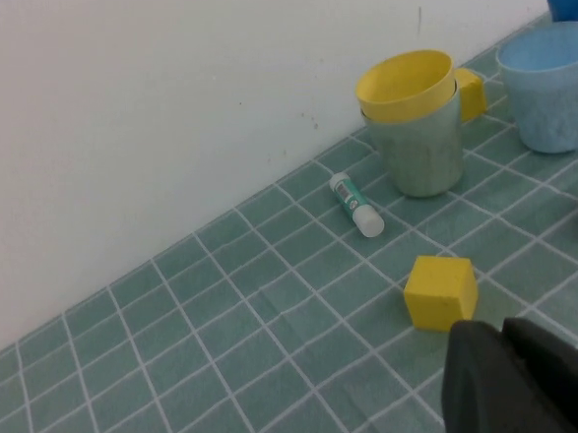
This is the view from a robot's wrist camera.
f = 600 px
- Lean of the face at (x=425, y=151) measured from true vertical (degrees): 9 deg
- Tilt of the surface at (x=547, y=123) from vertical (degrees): 8 deg
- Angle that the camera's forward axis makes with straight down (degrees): 56 deg
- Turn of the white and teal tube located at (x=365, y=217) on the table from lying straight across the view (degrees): 72 deg
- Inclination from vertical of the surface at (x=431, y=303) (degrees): 0 deg
